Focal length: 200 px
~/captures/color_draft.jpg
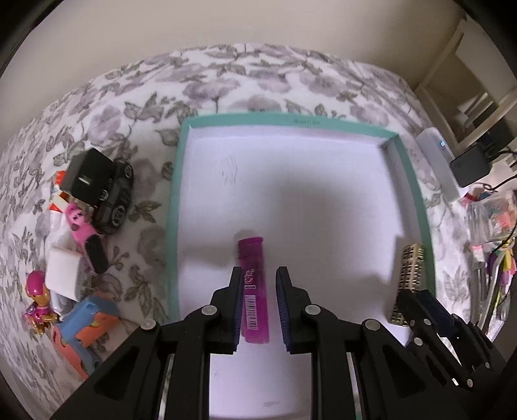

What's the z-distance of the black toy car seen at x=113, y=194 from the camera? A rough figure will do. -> 0.14 metres.
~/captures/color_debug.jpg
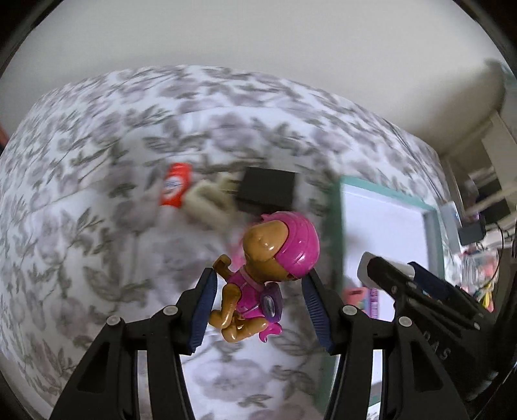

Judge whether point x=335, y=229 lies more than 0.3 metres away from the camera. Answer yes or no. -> No.
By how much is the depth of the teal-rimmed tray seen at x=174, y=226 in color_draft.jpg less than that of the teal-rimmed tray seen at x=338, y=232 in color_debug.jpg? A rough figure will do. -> 0.08 metres.
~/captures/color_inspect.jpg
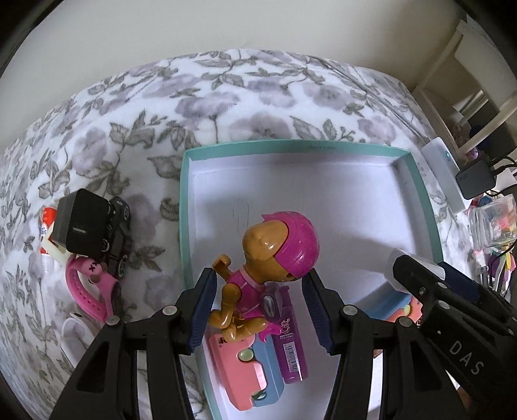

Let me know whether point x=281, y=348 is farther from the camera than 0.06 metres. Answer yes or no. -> Yes.
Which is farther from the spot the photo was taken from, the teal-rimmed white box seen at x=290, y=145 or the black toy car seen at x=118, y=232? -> The teal-rimmed white box.
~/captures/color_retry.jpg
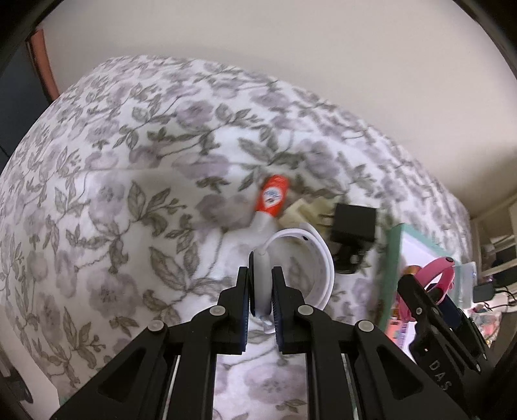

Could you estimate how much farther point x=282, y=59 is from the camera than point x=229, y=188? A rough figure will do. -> 0.08 metres.
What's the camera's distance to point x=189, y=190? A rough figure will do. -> 0.22 metres.
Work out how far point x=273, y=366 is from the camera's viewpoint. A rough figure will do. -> 0.17 metres.
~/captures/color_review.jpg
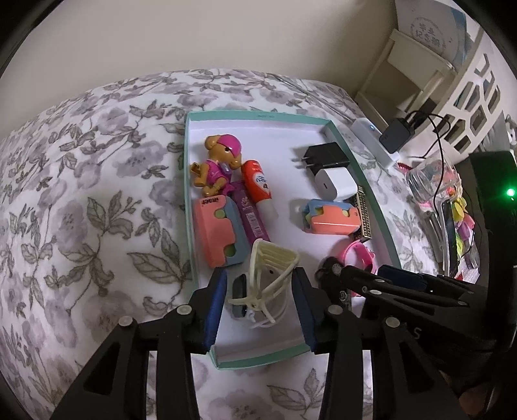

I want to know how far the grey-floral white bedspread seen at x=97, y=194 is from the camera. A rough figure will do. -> 0.19 metres.
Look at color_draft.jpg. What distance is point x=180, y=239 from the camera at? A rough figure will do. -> 0.15 metres.
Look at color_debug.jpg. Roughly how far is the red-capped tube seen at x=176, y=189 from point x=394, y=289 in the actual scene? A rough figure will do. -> 0.21 metres.
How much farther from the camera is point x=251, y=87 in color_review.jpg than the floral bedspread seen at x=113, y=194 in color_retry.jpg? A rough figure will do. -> 0.13 metres.
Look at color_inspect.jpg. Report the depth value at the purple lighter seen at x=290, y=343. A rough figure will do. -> 0.12 metres.
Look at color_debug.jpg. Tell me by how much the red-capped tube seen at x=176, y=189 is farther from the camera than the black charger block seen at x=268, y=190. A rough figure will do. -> 0.03 metres.
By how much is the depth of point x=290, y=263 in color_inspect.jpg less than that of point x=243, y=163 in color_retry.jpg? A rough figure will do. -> 0.15 metres.
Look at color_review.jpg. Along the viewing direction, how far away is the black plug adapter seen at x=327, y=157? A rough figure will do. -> 0.24 metres.
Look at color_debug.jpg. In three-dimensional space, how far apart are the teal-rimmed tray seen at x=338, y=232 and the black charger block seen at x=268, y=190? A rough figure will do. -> 0.10 metres.
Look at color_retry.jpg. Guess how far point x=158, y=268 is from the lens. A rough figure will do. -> 0.19 metres.
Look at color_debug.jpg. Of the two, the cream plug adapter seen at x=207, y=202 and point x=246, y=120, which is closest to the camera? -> The cream plug adapter seen at x=207, y=202.
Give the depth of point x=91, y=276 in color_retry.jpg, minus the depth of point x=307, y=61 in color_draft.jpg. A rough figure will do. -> -0.07 metres.
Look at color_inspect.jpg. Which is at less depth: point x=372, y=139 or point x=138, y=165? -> Point x=138, y=165.
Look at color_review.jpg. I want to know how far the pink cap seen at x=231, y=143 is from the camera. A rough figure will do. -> 0.20 metres.
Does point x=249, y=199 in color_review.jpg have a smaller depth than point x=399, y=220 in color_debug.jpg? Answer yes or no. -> Yes.
